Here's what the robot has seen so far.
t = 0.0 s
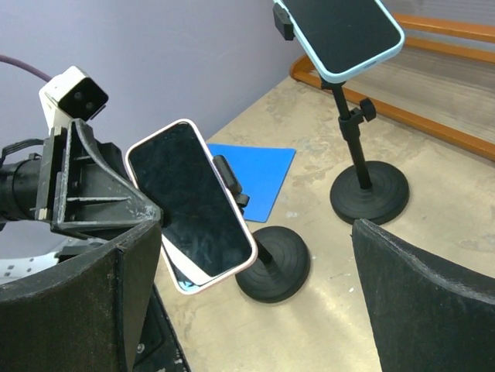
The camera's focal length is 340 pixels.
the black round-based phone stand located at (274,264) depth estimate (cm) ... 47.0
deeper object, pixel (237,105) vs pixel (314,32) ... pixel (237,105)
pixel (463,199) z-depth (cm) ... 42.5
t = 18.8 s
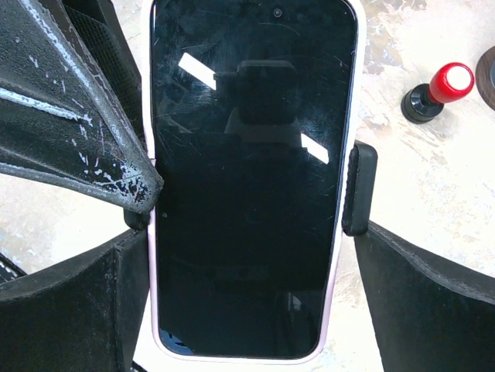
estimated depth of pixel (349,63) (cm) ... 11.2
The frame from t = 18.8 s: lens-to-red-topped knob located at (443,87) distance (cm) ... 31.2
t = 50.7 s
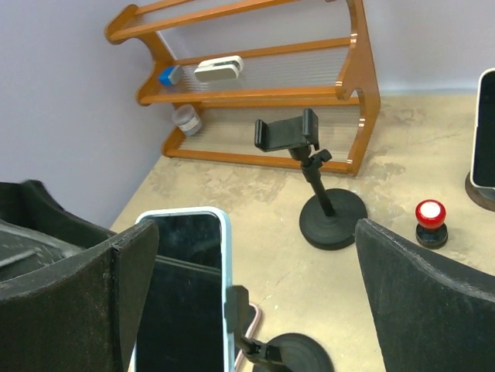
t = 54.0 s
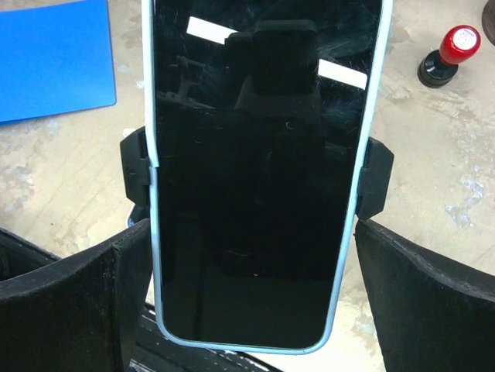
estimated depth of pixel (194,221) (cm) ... 12.6
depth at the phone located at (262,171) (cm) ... 11.9
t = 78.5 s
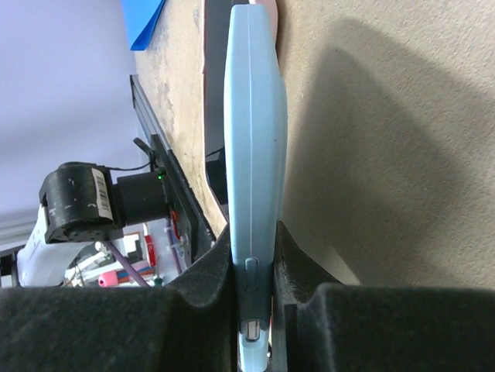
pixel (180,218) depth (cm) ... 39.9
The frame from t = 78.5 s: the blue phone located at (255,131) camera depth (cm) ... 7.2
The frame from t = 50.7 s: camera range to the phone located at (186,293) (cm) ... 23.0
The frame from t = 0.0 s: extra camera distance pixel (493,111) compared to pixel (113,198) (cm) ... 19.5
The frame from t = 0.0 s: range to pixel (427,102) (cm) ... 55.4
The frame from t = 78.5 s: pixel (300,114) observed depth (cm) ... 14.9
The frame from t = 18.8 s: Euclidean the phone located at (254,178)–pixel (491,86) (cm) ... 40.0
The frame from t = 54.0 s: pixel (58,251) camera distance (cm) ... 43.1
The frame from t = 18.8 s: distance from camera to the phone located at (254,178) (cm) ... 12.3
